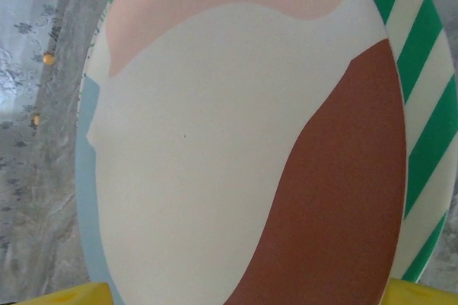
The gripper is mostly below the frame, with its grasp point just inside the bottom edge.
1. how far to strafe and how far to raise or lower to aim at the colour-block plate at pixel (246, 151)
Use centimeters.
Right 0.3 centimetres, up 2.4 centimetres.
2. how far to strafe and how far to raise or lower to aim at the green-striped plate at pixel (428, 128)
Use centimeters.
Right 5.6 centimetres, up 4.9 centimetres.
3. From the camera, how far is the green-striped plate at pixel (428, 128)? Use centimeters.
About 8.8 centimetres.
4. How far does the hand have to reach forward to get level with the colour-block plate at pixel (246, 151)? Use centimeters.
About 6.7 centimetres.
